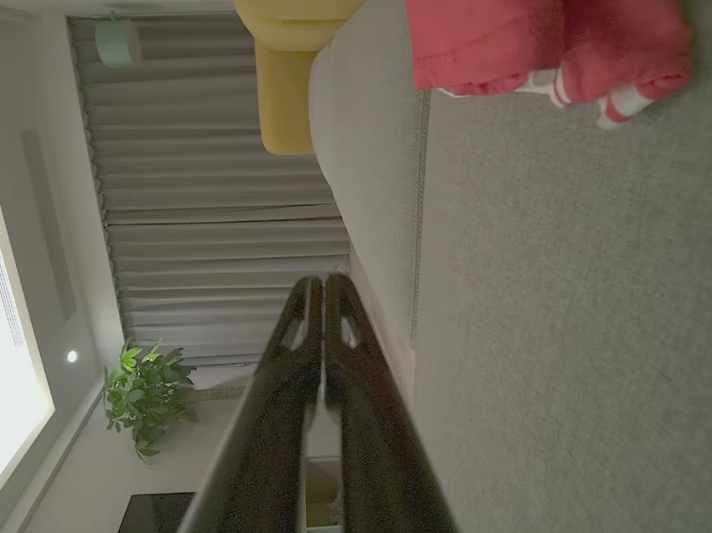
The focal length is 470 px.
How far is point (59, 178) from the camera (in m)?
3.66
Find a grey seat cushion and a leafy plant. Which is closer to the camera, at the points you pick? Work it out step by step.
Grey seat cushion: at (379, 115), depth ≈ 67.8 cm
Leafy plant: at (148, 384), depth ≈ 334.8 cm
Compare the depths: 67.8 < 334.8
Closer to the camera: grey seat cushion
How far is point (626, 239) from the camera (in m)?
0.15
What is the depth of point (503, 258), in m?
0.23
